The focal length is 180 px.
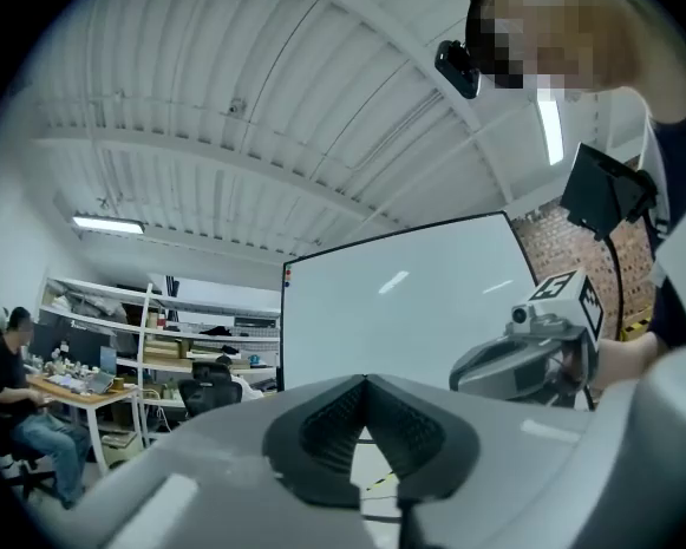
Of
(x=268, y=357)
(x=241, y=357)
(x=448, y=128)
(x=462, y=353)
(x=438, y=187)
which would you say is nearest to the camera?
(x=462, y=353)

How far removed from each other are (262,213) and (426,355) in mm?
2333

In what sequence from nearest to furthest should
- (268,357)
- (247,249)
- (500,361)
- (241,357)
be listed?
(500,361) → (241,357) → (247,249) → (268,357)

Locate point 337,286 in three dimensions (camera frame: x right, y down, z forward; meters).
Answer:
(-0.028, 0.055, 0.828)

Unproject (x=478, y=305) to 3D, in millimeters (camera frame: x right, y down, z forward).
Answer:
(511, 112, 556)

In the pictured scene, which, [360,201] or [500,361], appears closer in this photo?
[500,361]

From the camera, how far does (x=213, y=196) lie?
70.06 inches

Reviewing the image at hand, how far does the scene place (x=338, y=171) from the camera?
171.1 cm

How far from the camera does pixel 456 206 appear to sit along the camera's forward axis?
2.11 m

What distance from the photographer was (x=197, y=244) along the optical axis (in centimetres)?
230.1

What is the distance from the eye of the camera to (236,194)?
1.82m

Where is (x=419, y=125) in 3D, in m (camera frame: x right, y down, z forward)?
(0.640, -1.326, 1.231)

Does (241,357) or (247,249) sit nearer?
(241,357)

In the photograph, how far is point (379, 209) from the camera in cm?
205.8

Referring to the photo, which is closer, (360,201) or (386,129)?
(386,129)

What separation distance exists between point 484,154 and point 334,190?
1594 mm

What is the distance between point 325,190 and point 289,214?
62.1cm

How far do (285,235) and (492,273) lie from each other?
2568 mm

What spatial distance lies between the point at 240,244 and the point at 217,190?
107.3cm

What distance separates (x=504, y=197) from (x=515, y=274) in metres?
2.05

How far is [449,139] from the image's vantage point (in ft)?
4.30

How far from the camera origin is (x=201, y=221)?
2095 mm

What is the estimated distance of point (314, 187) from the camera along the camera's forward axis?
1.77 meters
